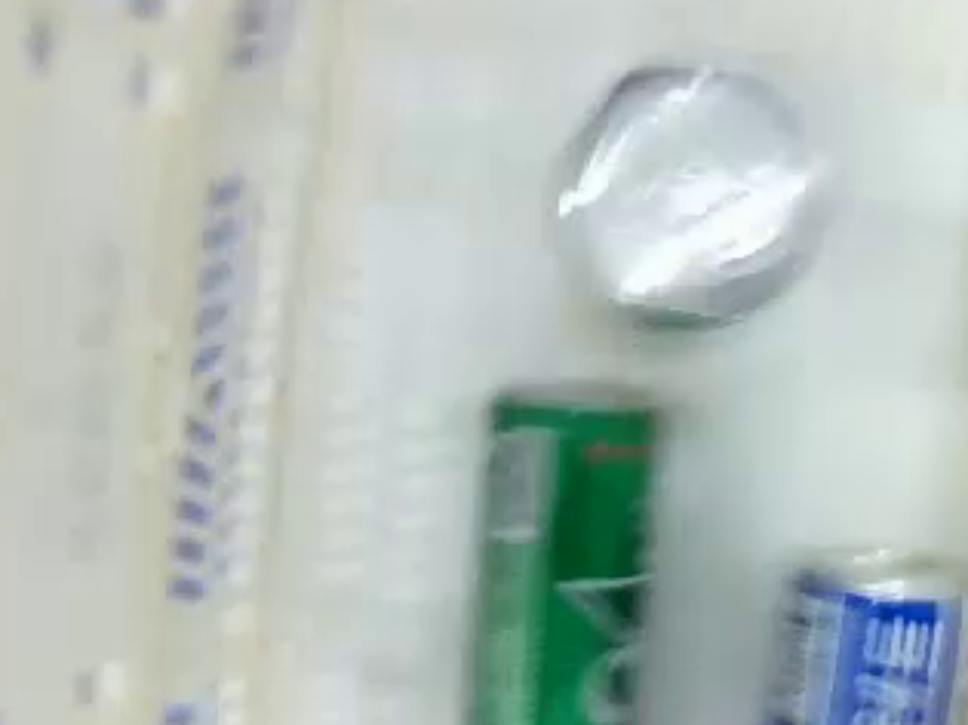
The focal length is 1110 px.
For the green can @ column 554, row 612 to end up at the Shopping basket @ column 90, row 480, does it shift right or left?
left
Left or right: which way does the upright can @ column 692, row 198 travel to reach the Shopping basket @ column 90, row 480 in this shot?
left
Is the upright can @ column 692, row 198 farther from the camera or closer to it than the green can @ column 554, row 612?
closer
